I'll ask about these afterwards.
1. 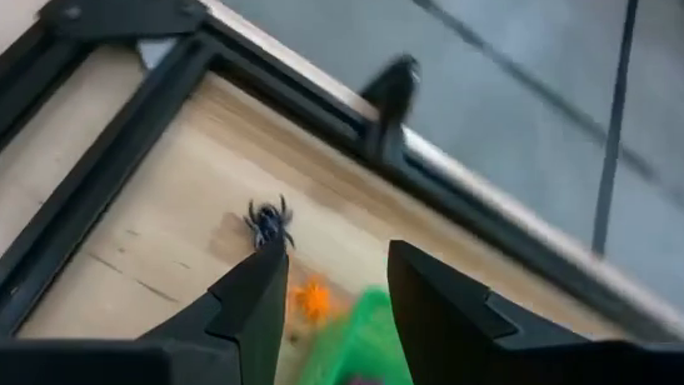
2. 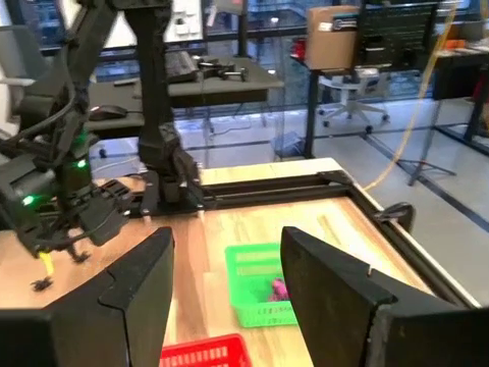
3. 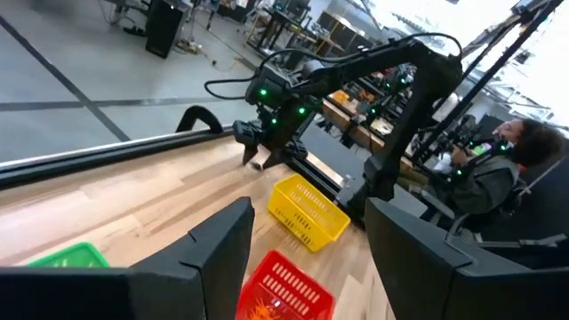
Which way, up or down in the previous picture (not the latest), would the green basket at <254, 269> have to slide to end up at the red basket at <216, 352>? Down.
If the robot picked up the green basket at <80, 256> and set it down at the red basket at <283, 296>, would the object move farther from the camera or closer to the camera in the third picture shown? Farther.
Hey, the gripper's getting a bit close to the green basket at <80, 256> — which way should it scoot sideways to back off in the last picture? Right.
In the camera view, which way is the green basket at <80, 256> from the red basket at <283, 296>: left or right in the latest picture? Left.
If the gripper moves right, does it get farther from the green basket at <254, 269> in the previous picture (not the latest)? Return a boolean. False
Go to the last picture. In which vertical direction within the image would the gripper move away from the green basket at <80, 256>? Up.
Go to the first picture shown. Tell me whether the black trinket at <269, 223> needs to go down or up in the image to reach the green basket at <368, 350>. Down.
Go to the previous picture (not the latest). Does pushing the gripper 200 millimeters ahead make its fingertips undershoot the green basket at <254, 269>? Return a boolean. True
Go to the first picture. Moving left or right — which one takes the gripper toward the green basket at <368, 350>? Right.
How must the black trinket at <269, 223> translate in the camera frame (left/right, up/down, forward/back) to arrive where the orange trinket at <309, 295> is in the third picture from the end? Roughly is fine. 22 millimeters right, 39 millimeters down, 2 millimeters back.
